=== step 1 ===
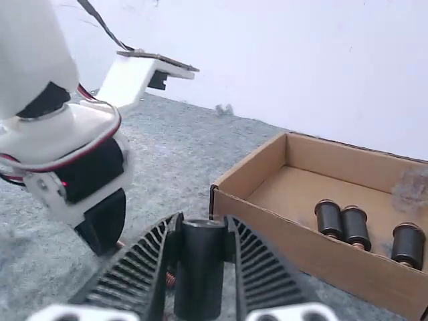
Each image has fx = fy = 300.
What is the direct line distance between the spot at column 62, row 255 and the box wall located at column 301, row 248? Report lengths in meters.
Around 0.175 m.
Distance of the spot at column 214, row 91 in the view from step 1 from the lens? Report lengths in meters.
Around 0.563 m.
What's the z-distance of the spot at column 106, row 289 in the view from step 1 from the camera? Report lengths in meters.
Around 0.081 m.
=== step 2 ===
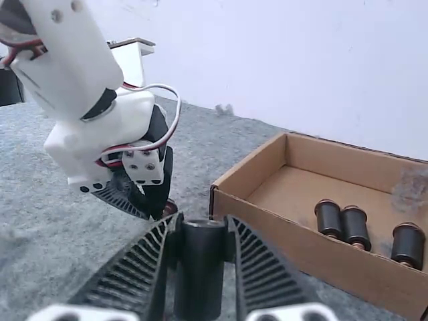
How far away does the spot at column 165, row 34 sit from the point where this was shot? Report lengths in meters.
Around 0.590 m.
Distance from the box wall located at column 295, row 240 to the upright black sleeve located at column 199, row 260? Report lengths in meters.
Around 0.112 m.
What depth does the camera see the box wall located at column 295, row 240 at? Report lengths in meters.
Around 0.209 m.
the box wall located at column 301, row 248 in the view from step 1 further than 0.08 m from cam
Yes.
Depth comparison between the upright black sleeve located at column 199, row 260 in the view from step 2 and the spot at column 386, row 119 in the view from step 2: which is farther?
The spot at column 386, row 119 in the view from step 2.
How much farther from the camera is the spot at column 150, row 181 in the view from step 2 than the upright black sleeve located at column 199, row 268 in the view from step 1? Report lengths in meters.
0.073 m.
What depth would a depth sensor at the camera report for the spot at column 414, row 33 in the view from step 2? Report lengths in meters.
Around 0.358 m.
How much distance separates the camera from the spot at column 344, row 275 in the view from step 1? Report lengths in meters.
Around 0.198 m.
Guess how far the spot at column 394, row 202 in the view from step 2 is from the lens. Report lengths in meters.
Around 0.294 m.
